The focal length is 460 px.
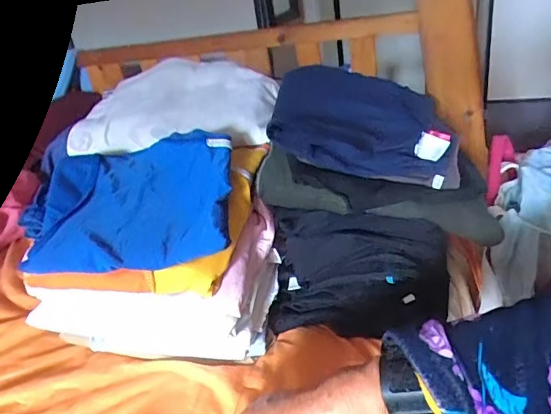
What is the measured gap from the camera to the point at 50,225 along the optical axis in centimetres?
46.0

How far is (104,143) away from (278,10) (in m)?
1.670

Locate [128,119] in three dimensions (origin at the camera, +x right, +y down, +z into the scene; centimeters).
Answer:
(-19.5, -11.6, 61.3)

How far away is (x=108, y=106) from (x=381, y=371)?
516mm

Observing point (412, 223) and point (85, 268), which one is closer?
point (85, 268)

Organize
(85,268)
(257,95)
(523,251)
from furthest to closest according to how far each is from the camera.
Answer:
(257,95)
(523,251)
(85,268)

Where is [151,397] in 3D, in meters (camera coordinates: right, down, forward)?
(-0.132, 0.201, 0.492)

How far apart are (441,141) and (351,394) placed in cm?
27.8

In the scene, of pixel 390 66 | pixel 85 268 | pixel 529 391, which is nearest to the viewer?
pixel 529 391

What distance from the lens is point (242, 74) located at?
0.714 meters

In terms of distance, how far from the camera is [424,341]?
1.045 feet

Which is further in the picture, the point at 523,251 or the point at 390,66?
the point at 390,66

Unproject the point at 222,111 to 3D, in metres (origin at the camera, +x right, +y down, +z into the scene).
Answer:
(-0.072, -0.128, 0.626)

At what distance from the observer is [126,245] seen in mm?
458

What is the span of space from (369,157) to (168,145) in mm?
232

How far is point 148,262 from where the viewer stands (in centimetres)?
44.7

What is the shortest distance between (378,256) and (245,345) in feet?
0.565

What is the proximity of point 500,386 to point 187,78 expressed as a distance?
57.3 centimetres

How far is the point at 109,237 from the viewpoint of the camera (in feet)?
1.517

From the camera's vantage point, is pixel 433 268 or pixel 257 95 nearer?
pixel 433 268

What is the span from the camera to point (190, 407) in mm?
474

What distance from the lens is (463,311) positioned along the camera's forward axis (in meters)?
0.579

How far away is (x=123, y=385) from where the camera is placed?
0.511m
